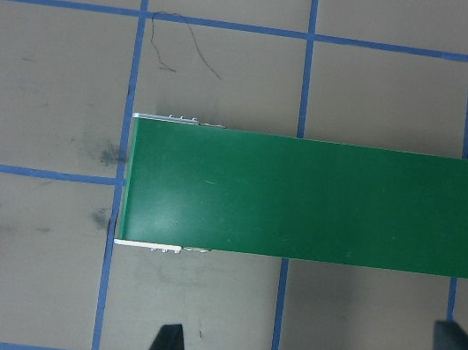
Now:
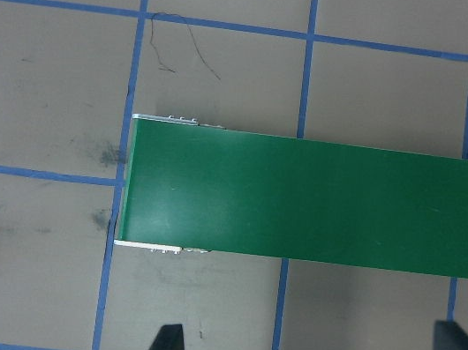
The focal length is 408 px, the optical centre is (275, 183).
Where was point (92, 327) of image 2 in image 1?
[92, 326]
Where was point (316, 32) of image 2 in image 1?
[317, 31]
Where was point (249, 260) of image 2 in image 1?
[249, 259]
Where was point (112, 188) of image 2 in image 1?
[112, 187]
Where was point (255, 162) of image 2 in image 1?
[255, 162]
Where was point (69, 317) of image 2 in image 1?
[69, 316]
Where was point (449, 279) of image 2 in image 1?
[448, 279]
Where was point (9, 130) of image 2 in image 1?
[9, 129]
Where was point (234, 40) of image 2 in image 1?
[234, 39]
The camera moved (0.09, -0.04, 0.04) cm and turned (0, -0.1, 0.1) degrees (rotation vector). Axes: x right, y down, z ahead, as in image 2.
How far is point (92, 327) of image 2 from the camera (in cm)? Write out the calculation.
Same point in image 1: (92, 326)
Lens distortion: small
With the camera's turn undone = (92, 326) rotated by (0, 0.1, -0.1) degrees = (93, 326)
Shift in x = 93 - 92 = 1 px, too small to triangulate
Depth by eye ≈ 55.2 cm
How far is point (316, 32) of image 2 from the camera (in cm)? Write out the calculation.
Same point in image 1: (317, 31)
Lens distortion: small
With the camera's turn undone = (317, 31) rotated by (0, 0.1, -0.1) degrees = (317, 31)
Shift in x = 317 - 316 = 1 px, too small to triangulate
Depth by eye ≈ 59.1 cm
